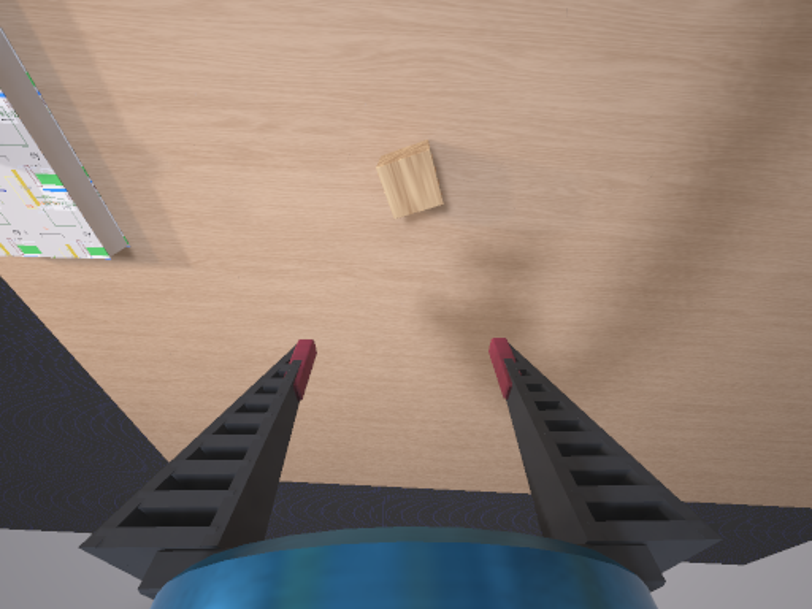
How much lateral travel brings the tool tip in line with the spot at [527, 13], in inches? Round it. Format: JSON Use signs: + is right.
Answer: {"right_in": 4}
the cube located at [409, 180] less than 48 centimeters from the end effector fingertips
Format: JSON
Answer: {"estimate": true}
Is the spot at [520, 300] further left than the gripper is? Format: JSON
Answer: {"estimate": false}
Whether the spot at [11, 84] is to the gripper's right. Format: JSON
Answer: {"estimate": false}
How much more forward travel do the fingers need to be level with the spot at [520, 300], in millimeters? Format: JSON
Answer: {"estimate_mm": 261}
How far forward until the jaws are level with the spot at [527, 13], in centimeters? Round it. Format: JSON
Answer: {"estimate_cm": 26}
